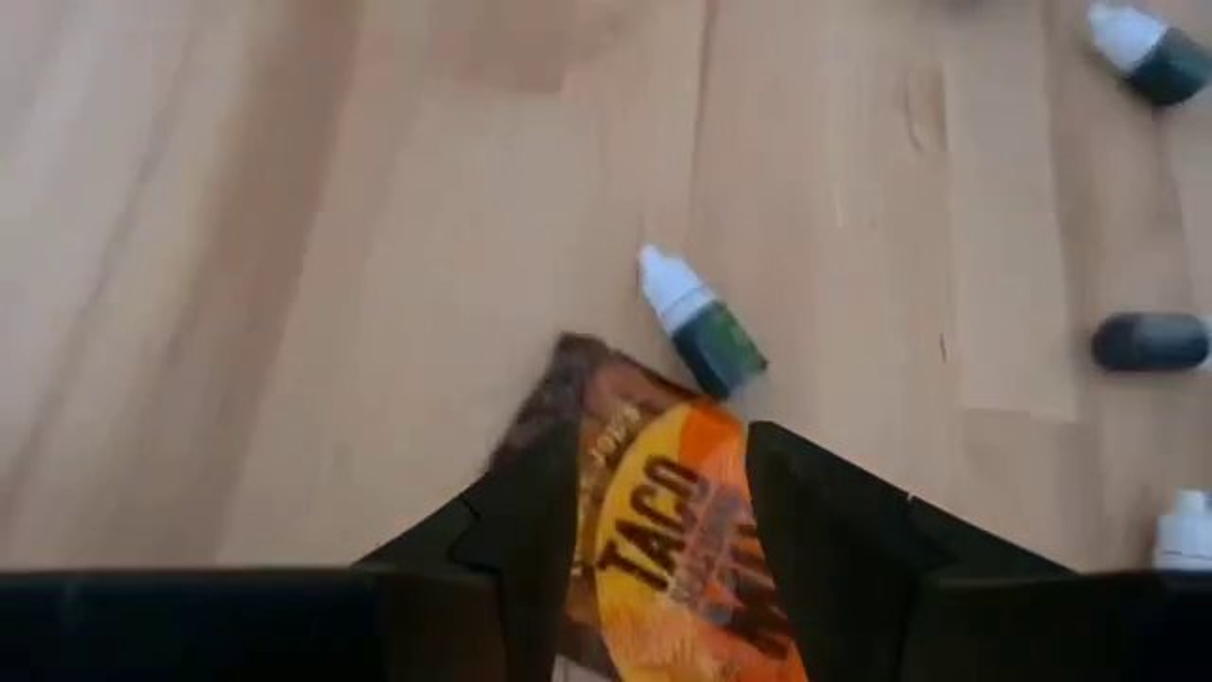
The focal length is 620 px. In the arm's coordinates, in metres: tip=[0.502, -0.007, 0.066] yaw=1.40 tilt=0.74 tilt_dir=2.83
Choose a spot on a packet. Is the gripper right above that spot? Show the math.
Packet: pixel (661, 550)
Spot straight below the gripper: (622, 499)
Offset right in the image ≈ 0.009 m
Offset up in the image ≈ -0.013 m
Image right, in the arm's axes = (cos(yaw), sin(yaw)) = (cos(1.40), sin(1.40)) = (0.170, 0.985)
Image up, in the arm's axes = (-sin(yaw), cos(yaw)) = (-0.985, 0.170)
Move = offset right * image right + offset up * image up = 0.009 * (0.170, 0.985) + (-0.013) * (-0.985, 0.170) = (0.014, 0.007) m
Target = tip + move = (0.502, -0.007) + (0.014, 0.007) = (0.516, 0.000) m
Distance to move = sqrt(0.014^2 + 0.007^2) = 0.016 m
Lined up (within 0.02 m)? 0.016 < 0.02, so yes
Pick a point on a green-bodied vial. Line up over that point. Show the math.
Green-bodied vial: pixel (699, 326)
Spot straight below the gripper: (622, 499)
Offset right in the image ≈ 0.019 m
Offset up in the image ≈ 0.045 m
Image right, in the arm's axes = (cos(yaw), sin(yaw)) = (cos(1.40), sin(1.40)) = (0.170, 0.985)
Image up, in the arm's axes = (-sin(yaw), cos(yaw)) = (-0.985, 0.170)
Move = offset right * image right + offset up * image up = 0.019 * (0.170, 0.985) + 0.045 * (-0.985, 0.170) = (-0.041, 0.026) m
Target = tip + move = (0.502, -0.007) + (-0.041, 0.026) = (0.461, 0.019) m
Distance to move = sqrt((-0.041)^2 + 0.026^2) = 0.049 m
Lined up before moving (within 0.02 m)? 0.049 >= 0.02, so no
